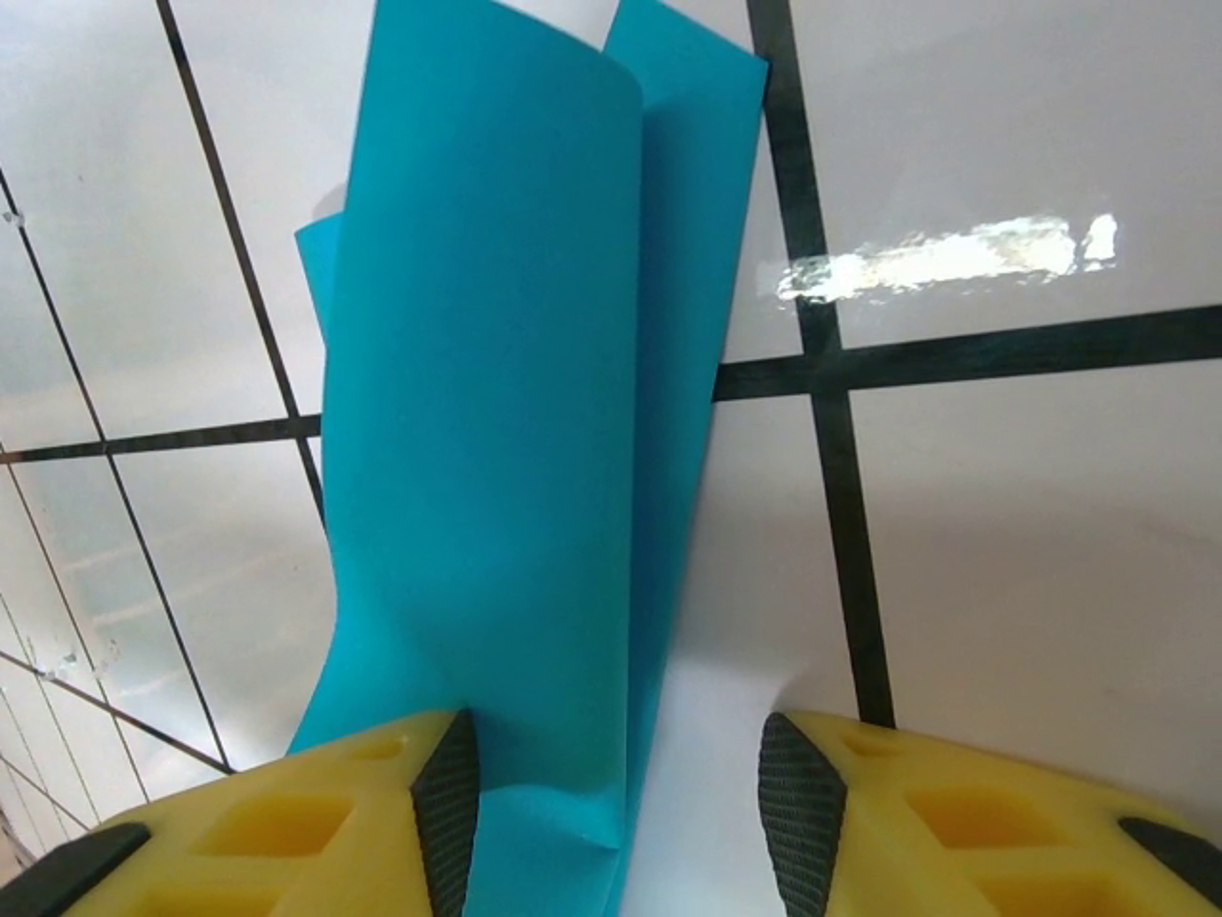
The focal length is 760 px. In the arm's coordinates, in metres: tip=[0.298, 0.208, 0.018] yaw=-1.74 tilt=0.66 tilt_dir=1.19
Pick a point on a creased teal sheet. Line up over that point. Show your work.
Creased teal sheet: pixel (506, 581)
Where the gripper would land: (627, 745)
Offset right in the picture: about -0.009 m
Offset up in the picture: about 0.024 m
Picture right, in the arm's axes = (cos(yaw), sin(yaw)) = (cos(-1.74), sin(-1.74)) = (-0.168, -0.986)
Picture up, in the arm's axes = (-sin(yaw), cos(yaw)) = (0.986, -0.168)
Move = offset right * picture right + offset up * picture up = -0.009 * (-0.168, -0.986) + 0.024 * (0.986, -0.168) = (0.025, 0.005) m
New position = tip + move = (0.298, 0.208) + (0.025, 0.005) = (0.323, 0.213) m
Length of the move = sqrt(0.025^2 + 0.005^2) = 0.025 m
Lined up already (within 0.02 m)? 0.025 >= 0.02, so no
